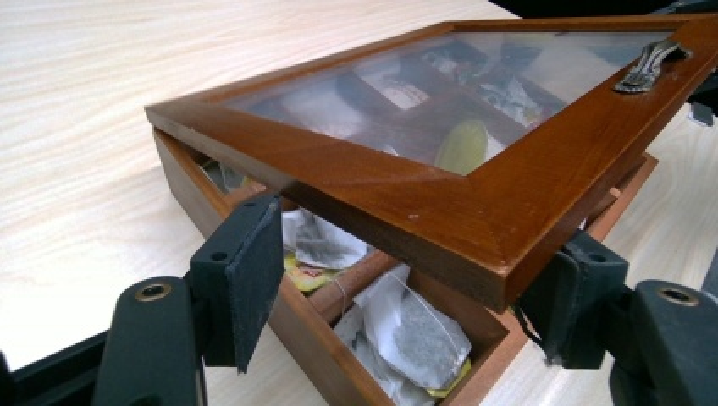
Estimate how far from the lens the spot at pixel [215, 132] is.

Looking through the camera, the spot at pixel [215, 132] is about 13.9 cm away.

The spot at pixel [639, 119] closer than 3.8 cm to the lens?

No

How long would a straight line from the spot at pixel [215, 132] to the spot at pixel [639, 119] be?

The distance from the spot at pixel [215, 132] to the spot at pixel [639, 119] is 13.3 cm.

